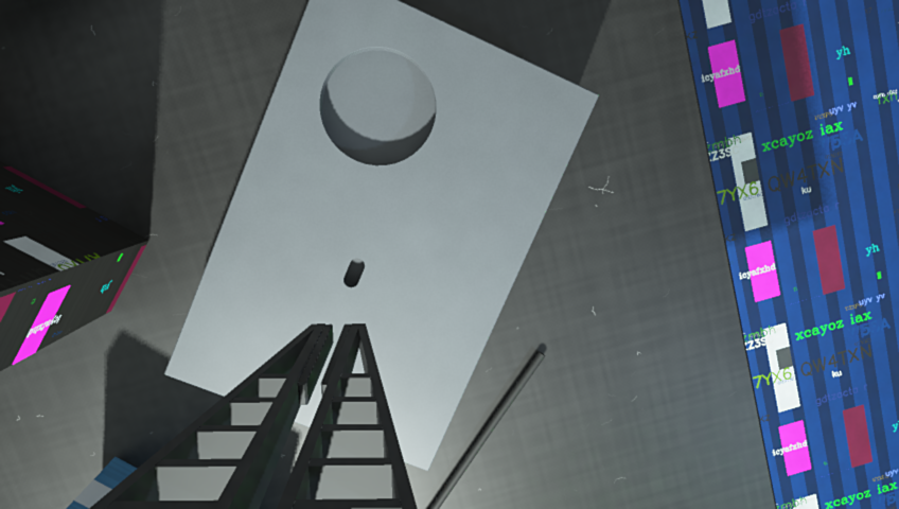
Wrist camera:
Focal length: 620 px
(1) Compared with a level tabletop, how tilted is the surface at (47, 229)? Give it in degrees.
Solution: 90
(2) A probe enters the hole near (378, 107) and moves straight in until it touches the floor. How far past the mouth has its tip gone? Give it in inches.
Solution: 0.4
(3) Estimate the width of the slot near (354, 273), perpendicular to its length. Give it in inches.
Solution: 0.3
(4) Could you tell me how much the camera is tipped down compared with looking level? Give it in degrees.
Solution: 80
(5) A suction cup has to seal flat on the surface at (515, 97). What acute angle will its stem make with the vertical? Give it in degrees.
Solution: 0
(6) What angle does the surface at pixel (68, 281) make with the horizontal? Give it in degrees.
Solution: 90
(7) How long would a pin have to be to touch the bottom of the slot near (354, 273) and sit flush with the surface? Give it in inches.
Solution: 0.4
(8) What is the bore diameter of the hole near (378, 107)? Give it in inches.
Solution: 2.1
